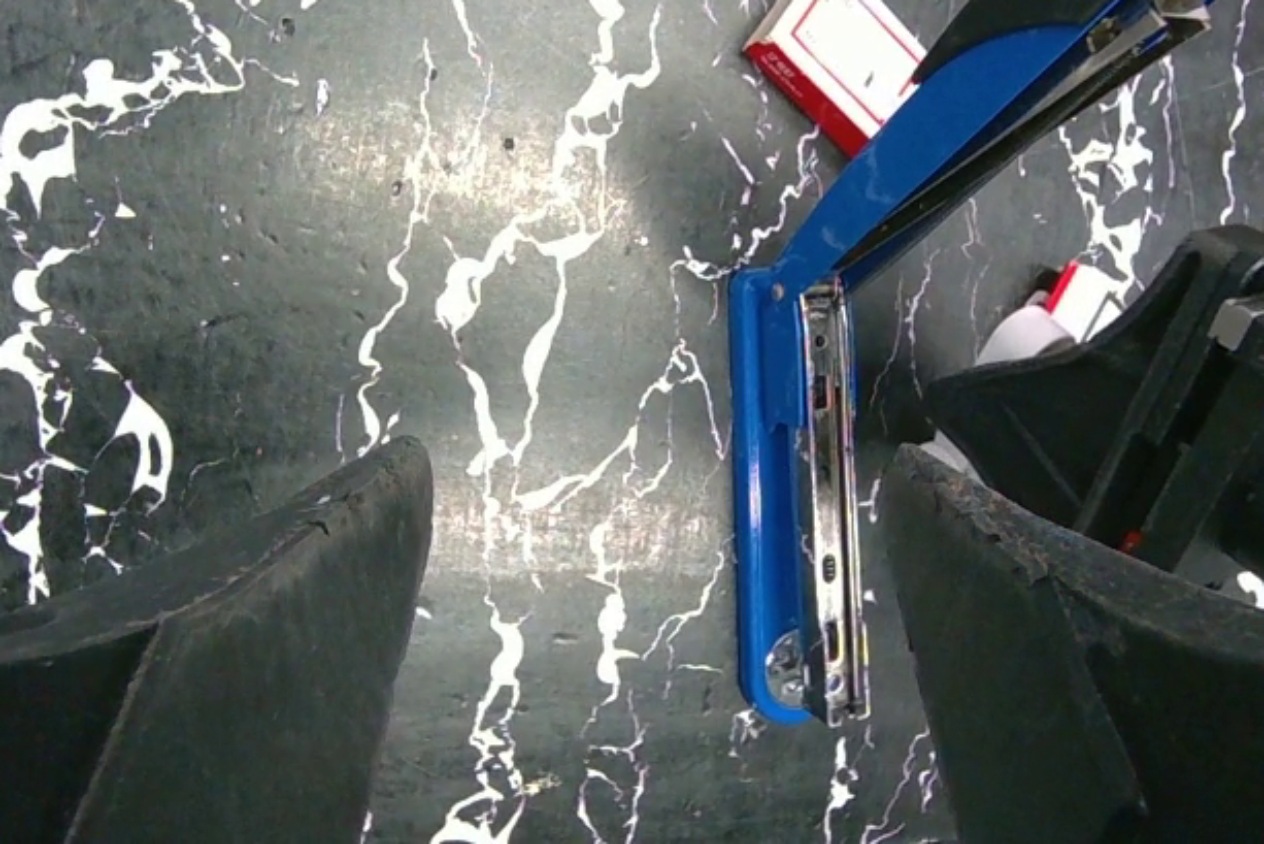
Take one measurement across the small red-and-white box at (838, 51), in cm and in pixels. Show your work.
True span ~ 4.1 cm
Opposite edges: (793, 99), (883, 5)
Span in the image = sqrt((883 - 793)**2 + (99 - 5)**2) = 130 px
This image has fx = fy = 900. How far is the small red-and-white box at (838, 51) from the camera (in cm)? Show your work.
Distance = focal length * true span / span in the image = 900 * 4.1 / 130 = 28.4 cm
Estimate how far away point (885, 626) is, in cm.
32.4
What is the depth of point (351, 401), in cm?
24.4
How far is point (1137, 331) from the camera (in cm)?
21.2
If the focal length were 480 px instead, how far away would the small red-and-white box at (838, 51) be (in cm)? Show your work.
Distance = focal length * true span / span in the image = 480 * 4.1 / 130 = 15.1 cm
